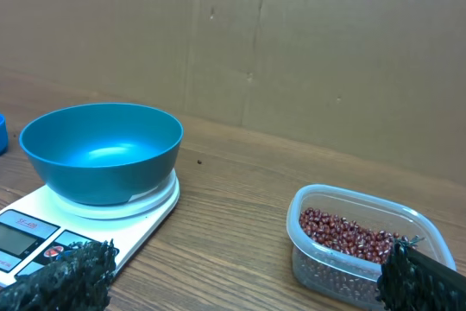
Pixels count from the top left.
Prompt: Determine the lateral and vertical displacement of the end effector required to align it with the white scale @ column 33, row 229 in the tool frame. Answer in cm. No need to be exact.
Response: Go 23 centimetres left and 12 centimetres down.

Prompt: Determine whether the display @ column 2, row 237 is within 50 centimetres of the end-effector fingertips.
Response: Yep.

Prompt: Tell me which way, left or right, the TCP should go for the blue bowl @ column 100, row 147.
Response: Hmm, left.

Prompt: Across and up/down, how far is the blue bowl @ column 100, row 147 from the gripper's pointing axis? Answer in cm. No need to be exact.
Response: The gripper should go 21 centimetres left and 8 centimetres down.

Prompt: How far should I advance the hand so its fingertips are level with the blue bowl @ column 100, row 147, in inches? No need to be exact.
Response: Estimated 11 inches.

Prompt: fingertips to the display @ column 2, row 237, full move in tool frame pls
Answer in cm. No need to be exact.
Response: The fingertips will meet the display @ column 2, row 237 after a gripper-frame move of 25 centimetres left, 12 centimetres down and 14 centimetres forward.

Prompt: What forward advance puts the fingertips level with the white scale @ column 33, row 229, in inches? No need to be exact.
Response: About 6 inches along the axis.

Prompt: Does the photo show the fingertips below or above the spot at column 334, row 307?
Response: The fingertips appear above the spot at column 334, row 307 in the photo.

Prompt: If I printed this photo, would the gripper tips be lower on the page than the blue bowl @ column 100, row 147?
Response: Yep.

